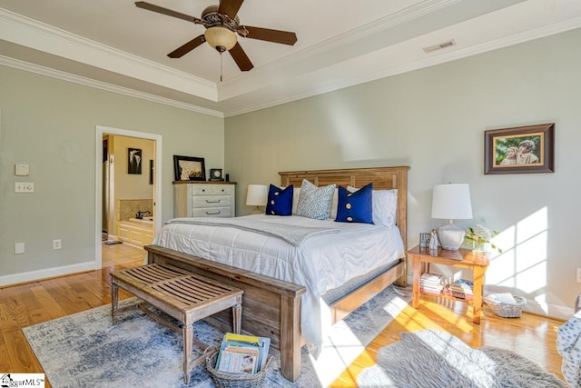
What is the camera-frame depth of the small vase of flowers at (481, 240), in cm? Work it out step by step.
Edge pixels: (465, 234), (498, 234)
Physical size parallel to the image plane: about 31.6 cm
Size in the image = 498 - 465 = 33 px
Focal length: about 290 px
Distance = focal length * physical size / size in the image = 290 * 31.6 / 33 = 277.7 cm
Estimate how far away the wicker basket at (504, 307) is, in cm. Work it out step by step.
Edge pixels: (484, 302), (525, 302)
Physical size parallel to the image plane: about 34.8 cm
Size in the image = 525 - 484 = 41 px
Distance = focal length * physical size / size in the image = 290 * 34.8 / 41 = 246.1 cm
